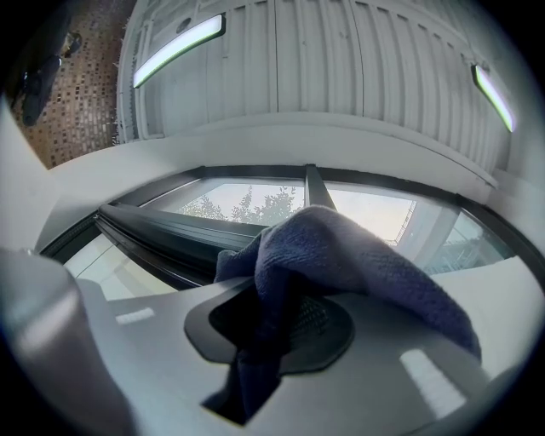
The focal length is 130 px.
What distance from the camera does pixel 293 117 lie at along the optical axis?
0.83 meters

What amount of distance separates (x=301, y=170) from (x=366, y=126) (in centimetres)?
62.1

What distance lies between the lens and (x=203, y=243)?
0.15 meters

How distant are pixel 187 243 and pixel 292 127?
966mm

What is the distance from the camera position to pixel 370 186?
790 mm

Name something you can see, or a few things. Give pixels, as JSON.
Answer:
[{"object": "cloth", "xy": [349, 256]}]

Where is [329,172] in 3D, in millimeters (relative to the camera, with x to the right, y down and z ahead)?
(410, -307, 847)

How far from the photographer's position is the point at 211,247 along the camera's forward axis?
146 millimetres

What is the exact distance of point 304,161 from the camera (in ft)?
2.93

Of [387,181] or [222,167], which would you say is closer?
[387,181]

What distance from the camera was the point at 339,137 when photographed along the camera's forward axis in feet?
2.51

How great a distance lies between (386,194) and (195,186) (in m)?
1.52

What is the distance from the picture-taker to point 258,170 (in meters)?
0.98

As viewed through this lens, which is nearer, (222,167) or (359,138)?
(359,138)

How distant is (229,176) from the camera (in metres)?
1.02

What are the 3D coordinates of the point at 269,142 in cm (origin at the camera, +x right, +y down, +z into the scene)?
(-2.1, -54.3, 88.5)

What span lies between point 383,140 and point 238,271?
1192mm

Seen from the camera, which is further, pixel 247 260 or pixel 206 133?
pixel 206 133
